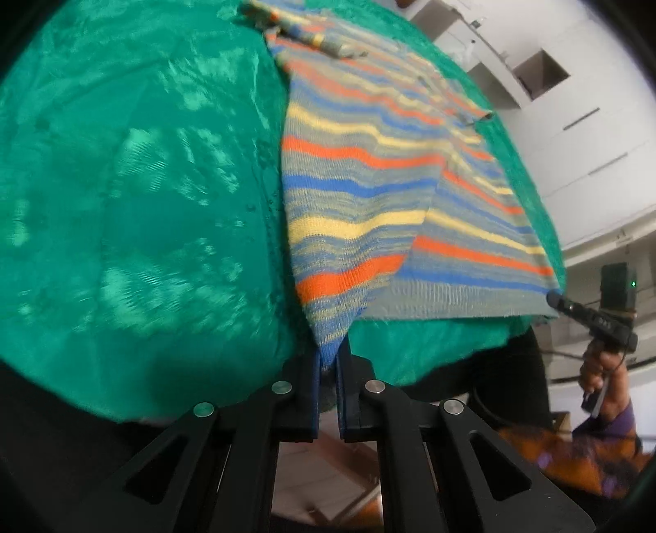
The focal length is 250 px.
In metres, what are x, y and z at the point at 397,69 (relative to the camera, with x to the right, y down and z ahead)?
(0.092, -0.258, 0.233)

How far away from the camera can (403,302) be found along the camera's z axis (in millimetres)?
152

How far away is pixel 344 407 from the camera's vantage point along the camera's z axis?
0.072 meters

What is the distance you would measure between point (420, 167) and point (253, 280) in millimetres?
158

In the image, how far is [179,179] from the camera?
0.103 metres

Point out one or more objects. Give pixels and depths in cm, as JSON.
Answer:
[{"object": "small striped knit sweater", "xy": [369, 172], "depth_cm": 16.0}, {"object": "green patterned cloth", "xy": [144, 185], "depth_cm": 9.3}]

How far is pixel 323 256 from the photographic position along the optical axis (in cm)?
12.6

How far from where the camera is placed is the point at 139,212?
0.091 metres

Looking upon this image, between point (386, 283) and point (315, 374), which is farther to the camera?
point (386, 283)

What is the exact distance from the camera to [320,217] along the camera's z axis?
133 mm

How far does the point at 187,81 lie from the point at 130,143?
62 millimetres

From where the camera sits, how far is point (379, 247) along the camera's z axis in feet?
0.466

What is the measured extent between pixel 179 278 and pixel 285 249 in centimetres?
5.7

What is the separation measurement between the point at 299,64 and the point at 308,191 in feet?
0.434

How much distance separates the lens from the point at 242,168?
0.122 metres

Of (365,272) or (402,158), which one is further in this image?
(402,158)

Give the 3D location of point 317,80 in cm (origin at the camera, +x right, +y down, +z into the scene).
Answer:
(-0.7, -15.1, 15.7)

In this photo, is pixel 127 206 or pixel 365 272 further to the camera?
pixel 365 272
